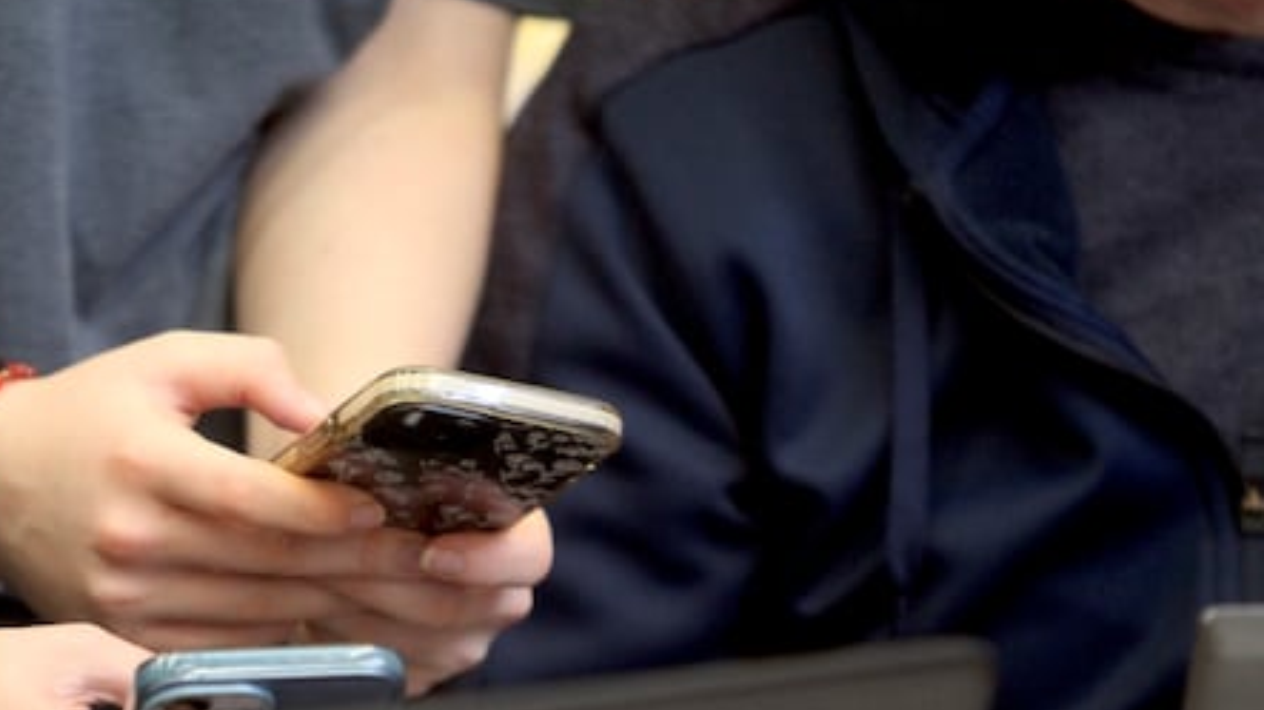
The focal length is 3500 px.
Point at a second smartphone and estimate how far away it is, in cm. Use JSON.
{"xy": [255, 688], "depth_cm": 99.8}
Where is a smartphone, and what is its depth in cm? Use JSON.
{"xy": [457, 446], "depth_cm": 109.4}
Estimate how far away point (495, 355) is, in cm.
139.5
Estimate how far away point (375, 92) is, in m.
1.387
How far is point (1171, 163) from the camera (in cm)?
137.4
